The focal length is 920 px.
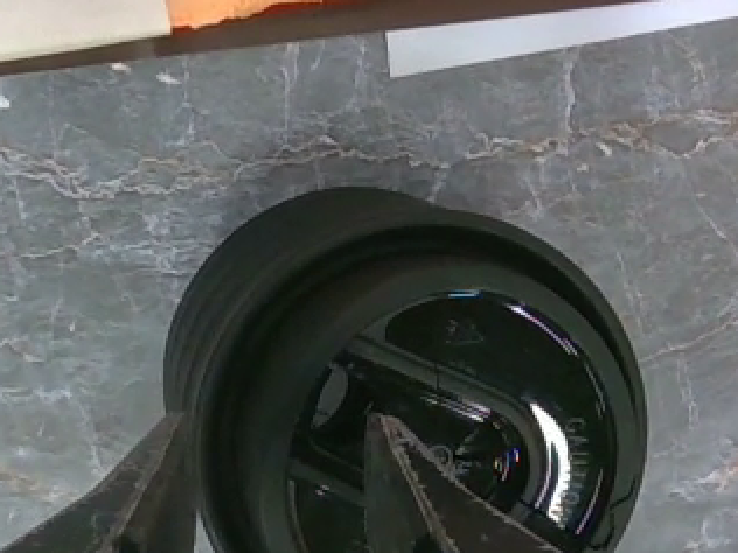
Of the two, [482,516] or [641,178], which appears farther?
[641,178]

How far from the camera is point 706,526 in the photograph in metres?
0.273

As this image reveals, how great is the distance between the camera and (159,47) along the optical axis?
0.635 feet

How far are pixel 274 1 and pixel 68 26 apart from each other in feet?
0.139

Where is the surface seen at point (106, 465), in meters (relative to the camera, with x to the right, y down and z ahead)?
(-0.062, 0.045, 0.210)

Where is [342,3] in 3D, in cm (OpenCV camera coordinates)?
(-0.6, -6.0, 20.1)

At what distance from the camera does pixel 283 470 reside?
0.151 meters

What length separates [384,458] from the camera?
12.2 centimetres

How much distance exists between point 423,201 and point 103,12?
8.3cm

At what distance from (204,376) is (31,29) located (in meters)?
0.079

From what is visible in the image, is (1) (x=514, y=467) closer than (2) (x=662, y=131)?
Yes

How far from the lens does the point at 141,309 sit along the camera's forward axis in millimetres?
205

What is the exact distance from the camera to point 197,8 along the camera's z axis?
0.187 m

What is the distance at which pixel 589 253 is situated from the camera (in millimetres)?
239

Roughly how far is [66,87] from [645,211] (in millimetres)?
146

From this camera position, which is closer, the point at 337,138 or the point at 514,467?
the point at 514,467

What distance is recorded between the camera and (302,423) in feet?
0.501
